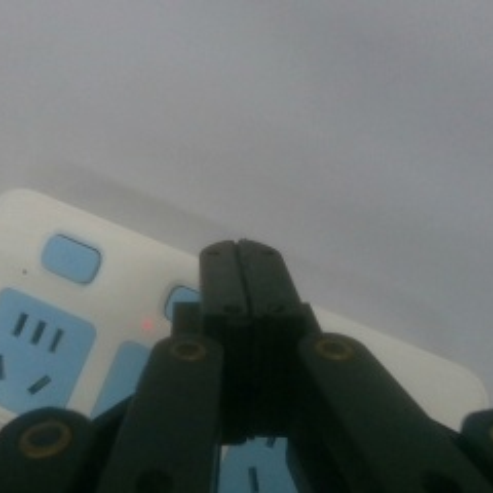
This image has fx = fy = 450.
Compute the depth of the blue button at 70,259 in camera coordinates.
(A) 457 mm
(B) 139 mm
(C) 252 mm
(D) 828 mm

B

